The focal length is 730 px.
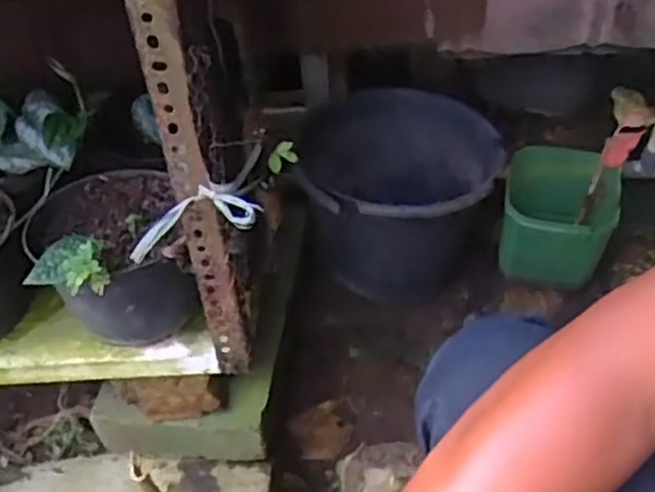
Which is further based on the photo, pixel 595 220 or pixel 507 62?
pixel 507 62

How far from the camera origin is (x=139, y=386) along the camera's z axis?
818mm

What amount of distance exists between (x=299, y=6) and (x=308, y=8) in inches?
0.58

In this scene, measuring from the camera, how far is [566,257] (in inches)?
40.62

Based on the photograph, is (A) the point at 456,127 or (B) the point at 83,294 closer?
(B) the point at 83,294

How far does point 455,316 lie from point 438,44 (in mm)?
414

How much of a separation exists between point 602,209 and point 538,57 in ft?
0.94

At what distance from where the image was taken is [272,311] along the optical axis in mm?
1007

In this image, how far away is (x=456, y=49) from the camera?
3.650ft

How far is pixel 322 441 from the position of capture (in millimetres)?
1022

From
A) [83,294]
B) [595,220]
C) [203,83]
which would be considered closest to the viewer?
[203,83]

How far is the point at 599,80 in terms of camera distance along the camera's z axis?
121.2 cm

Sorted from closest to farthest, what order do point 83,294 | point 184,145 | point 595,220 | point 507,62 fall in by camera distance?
point 184,145 → point 83,294 → point 595,220 → point 507,62

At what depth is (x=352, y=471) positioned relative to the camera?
0.88 metres

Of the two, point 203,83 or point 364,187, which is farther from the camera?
point 364,187

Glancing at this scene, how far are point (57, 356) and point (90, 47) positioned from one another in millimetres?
349

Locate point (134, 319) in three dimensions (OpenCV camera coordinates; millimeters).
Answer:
(-198, 76, 761)

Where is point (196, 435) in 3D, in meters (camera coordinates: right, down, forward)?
(-0.150, 0.218, 0.843)

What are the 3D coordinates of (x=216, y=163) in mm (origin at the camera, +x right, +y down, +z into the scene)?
(-87, -65, 580)

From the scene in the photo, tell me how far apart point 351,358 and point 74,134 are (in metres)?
0.50

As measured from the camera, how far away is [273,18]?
1.17 meters

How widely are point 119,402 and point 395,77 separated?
66.9 centimetres

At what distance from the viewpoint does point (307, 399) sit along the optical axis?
1038 millimetres
